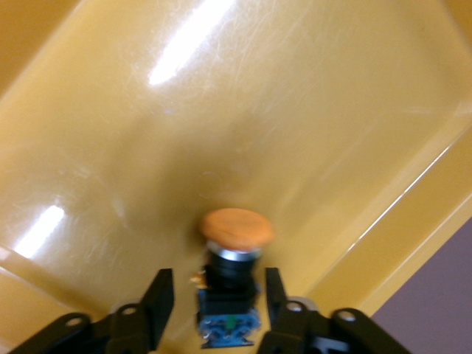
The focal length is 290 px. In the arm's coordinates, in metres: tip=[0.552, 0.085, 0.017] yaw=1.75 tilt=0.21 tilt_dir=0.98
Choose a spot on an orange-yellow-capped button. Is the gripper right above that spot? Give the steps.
Orange-yellow-capped button: pixel (236, 228)
Going straight down, the gripper lands at: (218, 282)
Offset right in the image ~ 0.010 m
Offset up in the image ~ 0.034 m
Image right, in the arm's axes = (cos(yaw), sin(yaw)) = (cos(1.75), sin(1.75)) = (-0.178, 0.984)
Image up, in the arm's axes = (-sin(yaw), cos(yaw)) = (-0.984, -0.178)
Move = offset right * image right + offset up * image up = 0.010 * (-0.178, 0.984) + 0.034 * (-0.984, -0.178) = (-0.035, 0.004) m
New position = tip + move = (0.552, 0.085) + (-0.035, 0.004) = (0.517, 0.089) m
Length of the move = sqrt((-0.035)**2 + 0.004**2) = 0.035 m
Lined up (within 0.02 m)? 0.035 >= 0.02, so no
